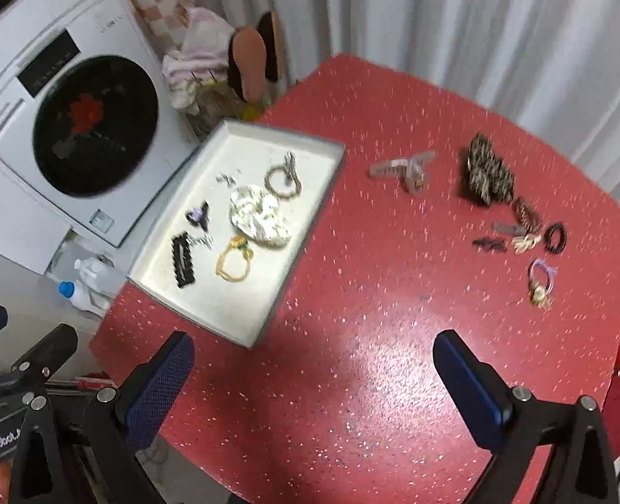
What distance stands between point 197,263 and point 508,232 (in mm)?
433

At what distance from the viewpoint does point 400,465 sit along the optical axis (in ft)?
0.801

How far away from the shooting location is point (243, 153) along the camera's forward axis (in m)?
0.420

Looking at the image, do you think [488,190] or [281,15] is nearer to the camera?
[488,190]

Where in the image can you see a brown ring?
[281,180]

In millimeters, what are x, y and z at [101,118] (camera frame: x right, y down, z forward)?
(-675, -431, 658)

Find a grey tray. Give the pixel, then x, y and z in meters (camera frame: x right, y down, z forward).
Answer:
[289, 260], at (-0.025, 0.010, 0.347)

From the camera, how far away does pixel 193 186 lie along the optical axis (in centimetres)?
40.6

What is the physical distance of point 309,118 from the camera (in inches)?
17.48

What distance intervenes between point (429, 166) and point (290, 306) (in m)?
0.285

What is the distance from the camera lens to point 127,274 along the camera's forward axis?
331 mm

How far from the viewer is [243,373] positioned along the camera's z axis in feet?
0.998

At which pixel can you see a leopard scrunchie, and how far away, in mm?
(486, 175), 336 mm

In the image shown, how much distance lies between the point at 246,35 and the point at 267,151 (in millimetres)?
413

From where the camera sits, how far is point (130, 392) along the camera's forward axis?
0.067m

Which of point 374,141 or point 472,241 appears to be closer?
point 472,241

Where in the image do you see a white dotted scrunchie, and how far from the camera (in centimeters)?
[261, 216], 34.1 centimeters

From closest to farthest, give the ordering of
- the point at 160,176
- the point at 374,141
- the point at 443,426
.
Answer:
the point at 443,426, the point at 374,141, the point at 160,176

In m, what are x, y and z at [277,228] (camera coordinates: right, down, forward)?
(-0.040, -0.029, 0.347)

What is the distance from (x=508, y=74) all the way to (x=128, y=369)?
0.992m

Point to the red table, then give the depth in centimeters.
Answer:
(388, 307), 31.7 centimeters

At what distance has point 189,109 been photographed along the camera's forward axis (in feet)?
2.514
